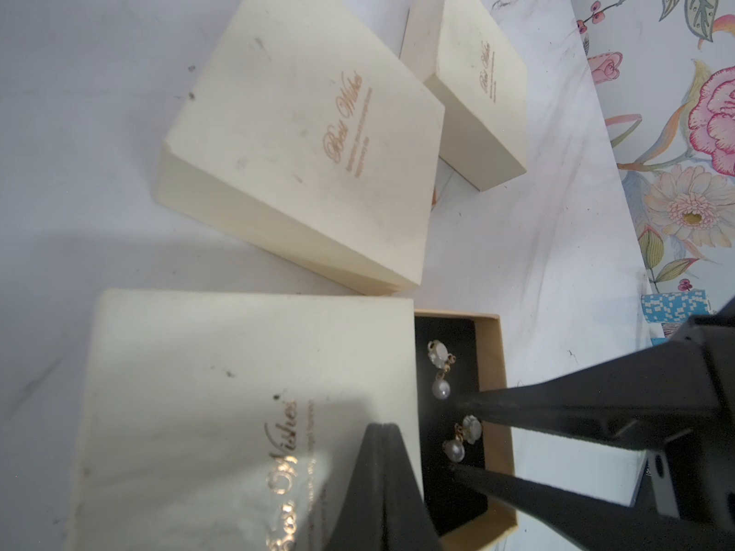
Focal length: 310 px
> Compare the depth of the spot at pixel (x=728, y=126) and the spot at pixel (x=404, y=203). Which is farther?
the spot at pixel (x=728, y=126)
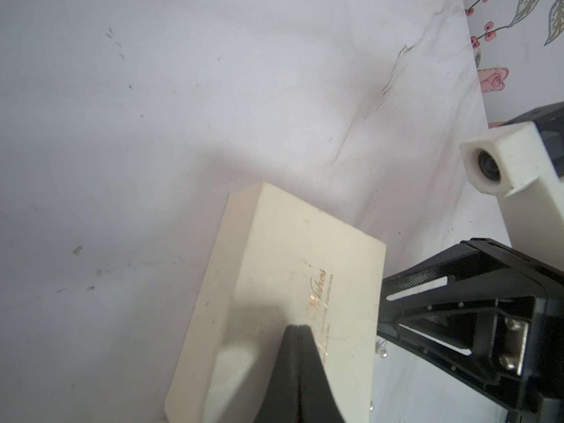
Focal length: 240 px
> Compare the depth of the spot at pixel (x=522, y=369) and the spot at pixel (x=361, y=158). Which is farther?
the spot at pixel (x=361, y=158)
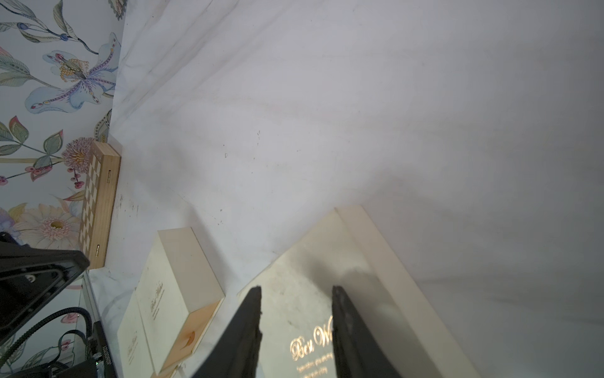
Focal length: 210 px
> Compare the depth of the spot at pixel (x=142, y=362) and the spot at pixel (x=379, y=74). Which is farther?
the spot at pixel (x=142, y=362)
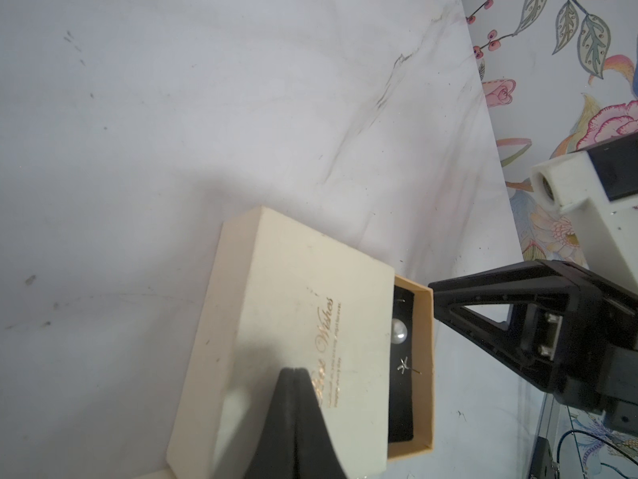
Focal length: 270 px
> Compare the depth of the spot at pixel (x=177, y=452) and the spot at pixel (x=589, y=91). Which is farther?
the spot at pixel (x=589, y=91)
